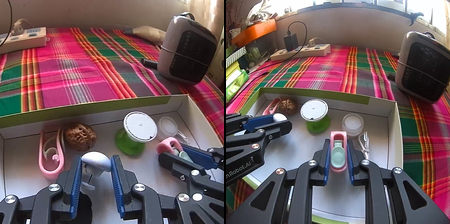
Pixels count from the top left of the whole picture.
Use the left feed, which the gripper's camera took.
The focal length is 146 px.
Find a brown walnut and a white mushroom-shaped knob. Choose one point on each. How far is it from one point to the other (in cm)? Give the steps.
Brown walnut: at (80, 136), depth ≈ 12.4 cm
White mushroom-shaped knob: at (97, 162), depth ≈ 10.7 cm
Offset across the image ≈ 2.3 cm
Depth offset = 12.4 - 10.7 = 1.7 cm
Total distance = √(offset across the image² + depth offset²) = √(2.3² + 1.7²) = 2.9 cm
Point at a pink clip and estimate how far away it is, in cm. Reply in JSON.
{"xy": [51, 155], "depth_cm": 11.8}
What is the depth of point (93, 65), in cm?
24.2
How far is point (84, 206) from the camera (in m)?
0.100
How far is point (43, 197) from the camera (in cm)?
6.9
